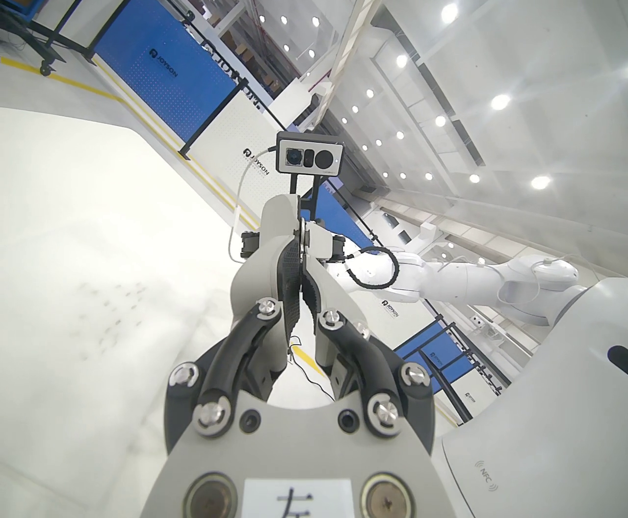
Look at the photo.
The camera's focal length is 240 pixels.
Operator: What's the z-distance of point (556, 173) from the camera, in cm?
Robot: 590.8 centimetres
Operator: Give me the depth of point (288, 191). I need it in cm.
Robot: 316.0 centimetres
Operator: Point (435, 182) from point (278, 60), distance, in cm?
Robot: 774.7 centimetres
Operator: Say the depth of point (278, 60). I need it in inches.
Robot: 337.6 inches
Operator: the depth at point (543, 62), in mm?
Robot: 4829 millimetres
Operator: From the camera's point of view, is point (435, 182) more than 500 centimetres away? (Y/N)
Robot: Y
